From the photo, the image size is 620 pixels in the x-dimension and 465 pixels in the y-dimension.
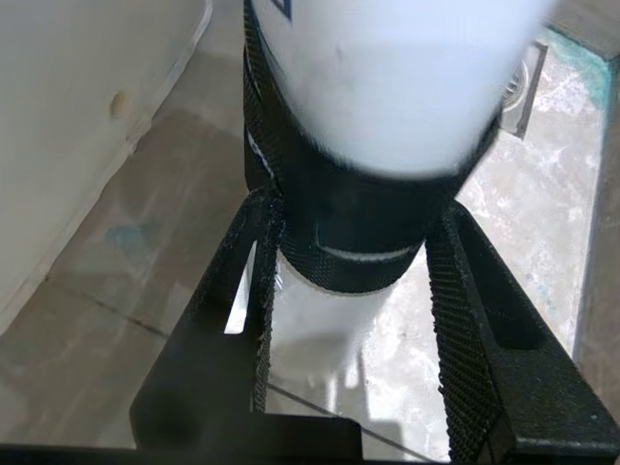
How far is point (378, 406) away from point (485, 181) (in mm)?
167

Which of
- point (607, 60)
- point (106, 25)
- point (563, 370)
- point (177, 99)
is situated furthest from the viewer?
point (607, 60)

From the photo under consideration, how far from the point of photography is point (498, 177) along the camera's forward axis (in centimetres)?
31.3

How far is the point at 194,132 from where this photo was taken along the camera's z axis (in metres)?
0.263

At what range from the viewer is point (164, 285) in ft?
0.762

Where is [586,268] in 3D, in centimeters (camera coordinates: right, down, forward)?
(18.4, 2.4, 30.4)

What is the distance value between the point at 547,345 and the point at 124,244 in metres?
0.207

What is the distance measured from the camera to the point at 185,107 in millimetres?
267

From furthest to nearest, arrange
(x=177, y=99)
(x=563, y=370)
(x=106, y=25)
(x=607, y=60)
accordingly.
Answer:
(x=607, y=60) > (x=177, y=99) > (x=106, y=25) > (x=563, y=370)

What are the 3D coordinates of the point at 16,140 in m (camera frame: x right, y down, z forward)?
(-0.112, -0.035, 0.175)

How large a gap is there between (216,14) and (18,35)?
0.164 meters

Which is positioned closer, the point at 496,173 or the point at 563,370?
the point at 563,370

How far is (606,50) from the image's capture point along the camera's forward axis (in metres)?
0.375

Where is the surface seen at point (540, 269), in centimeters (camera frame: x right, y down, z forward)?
(14.6, 2.3, 29.1)

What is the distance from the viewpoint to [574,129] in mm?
347

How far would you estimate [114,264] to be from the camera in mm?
231

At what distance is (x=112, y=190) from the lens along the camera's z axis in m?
0.244

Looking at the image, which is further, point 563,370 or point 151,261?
point 151,261

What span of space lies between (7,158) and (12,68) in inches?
1.40

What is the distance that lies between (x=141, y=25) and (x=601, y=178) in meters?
0.322

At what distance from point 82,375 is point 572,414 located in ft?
0.679

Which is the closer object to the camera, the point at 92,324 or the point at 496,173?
the point at 92,324

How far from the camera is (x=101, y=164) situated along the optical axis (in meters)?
0.236
